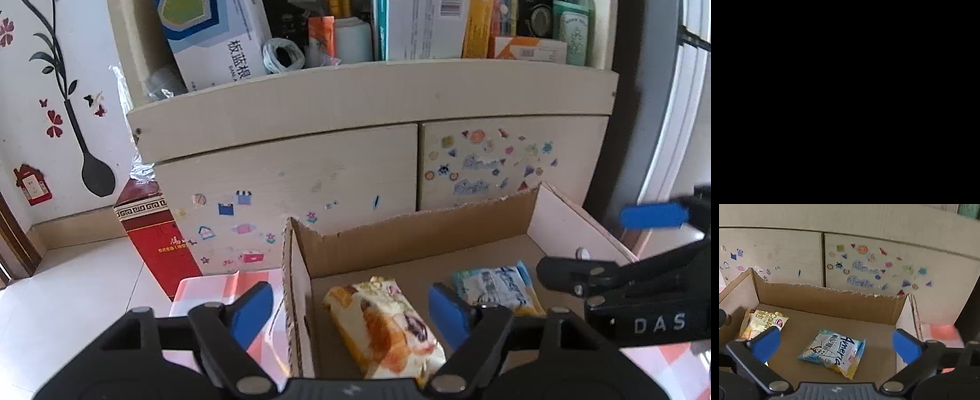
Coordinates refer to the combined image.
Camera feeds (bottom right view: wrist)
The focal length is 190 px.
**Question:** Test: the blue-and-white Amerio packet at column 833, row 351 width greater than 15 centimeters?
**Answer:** No.

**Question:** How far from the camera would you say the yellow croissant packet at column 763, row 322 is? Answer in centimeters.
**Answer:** 26.5 centimeters.

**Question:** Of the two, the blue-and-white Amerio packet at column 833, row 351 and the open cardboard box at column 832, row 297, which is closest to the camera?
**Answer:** The blue-and-white Amerio packet.

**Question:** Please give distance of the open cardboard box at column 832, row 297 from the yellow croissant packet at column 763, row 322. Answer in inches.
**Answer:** 4.7 inches.

